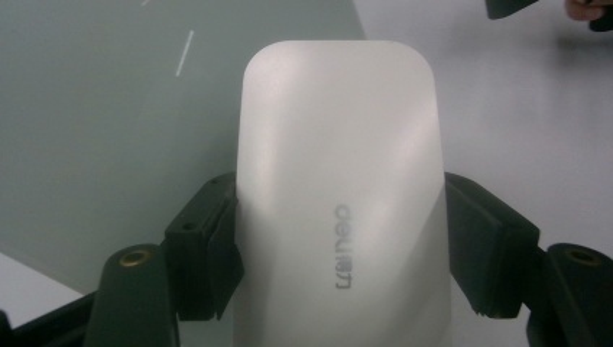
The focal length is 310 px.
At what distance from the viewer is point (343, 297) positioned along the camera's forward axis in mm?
81

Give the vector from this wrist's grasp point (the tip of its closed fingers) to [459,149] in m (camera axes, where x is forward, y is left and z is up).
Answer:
(0.122, -0.105, 0.026)

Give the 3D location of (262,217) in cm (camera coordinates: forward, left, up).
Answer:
(8.5, 1.2, -1.2)

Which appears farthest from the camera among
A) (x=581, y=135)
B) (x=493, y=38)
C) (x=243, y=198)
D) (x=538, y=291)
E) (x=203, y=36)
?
(x=493, y=38)

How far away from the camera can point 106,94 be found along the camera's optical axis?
10.3 cm

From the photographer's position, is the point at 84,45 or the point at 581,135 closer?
the point at 84,45

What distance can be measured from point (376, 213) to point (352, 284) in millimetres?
19

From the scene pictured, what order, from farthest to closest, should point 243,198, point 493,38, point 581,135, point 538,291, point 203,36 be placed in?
1. point 493,38
2. point 581,135
3. point 203,36
4. point 243,198
5. point 538,291

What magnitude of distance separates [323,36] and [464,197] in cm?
14.4

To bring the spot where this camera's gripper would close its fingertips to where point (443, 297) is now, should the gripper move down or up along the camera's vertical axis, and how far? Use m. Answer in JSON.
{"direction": "down", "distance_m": 0.025}

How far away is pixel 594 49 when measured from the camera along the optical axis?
292 mm

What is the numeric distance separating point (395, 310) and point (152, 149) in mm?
98

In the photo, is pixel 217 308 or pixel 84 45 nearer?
pixel 217 308

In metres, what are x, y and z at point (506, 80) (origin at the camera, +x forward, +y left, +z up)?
(0.277, -0.178, 0.083)

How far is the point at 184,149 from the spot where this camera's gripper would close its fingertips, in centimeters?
6.2

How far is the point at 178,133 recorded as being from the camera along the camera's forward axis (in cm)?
12.4

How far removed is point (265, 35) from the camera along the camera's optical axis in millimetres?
154

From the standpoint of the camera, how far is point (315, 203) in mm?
84

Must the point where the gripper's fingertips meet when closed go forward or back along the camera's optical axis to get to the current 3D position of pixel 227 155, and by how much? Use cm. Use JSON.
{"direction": "forward", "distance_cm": 2.9}

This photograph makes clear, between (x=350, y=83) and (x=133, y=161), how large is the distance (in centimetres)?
8.0

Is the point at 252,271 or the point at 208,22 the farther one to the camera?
the point at 208,22

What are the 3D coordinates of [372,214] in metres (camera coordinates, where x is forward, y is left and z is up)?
(0.084, -0.017, -0.011)

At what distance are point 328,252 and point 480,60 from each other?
30.0cm

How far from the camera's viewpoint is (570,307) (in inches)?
2.04

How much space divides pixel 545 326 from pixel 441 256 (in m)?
0.027

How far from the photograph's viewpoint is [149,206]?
0.117m

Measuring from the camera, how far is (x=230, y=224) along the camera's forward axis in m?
0.081
